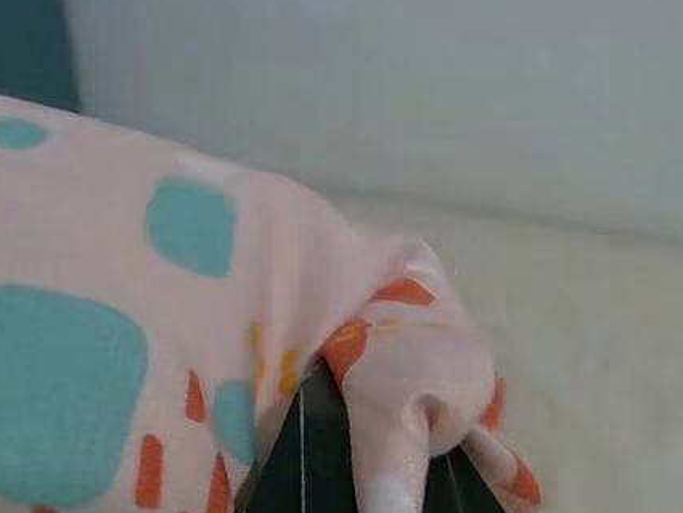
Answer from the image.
I'm wondering how far the spot at (277, 235) is from the spot at (405, 396). (in millimetres) Number only.
52
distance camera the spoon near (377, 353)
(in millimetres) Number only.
Spoon not visible.
Which is farther from the spot the photo was taken from, the spot at (148, 16) or the spot at (420, 312)?
spot at (148, 16)
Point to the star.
Can't see any star.
Any cloth in view? Reply YES or NO.
YES.
